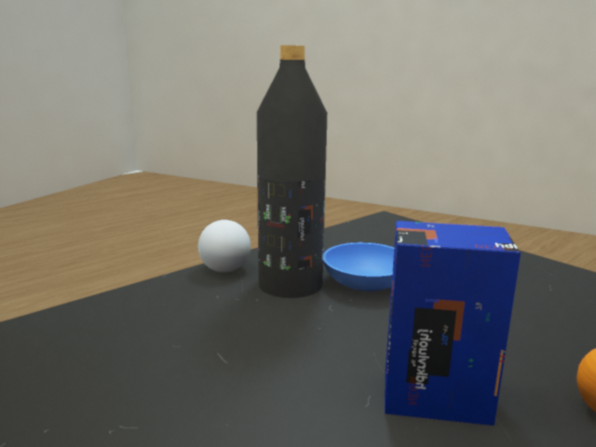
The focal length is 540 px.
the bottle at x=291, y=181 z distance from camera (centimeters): 65
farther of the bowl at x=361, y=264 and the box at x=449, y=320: bowl
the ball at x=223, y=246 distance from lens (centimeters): 73
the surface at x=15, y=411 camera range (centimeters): 48
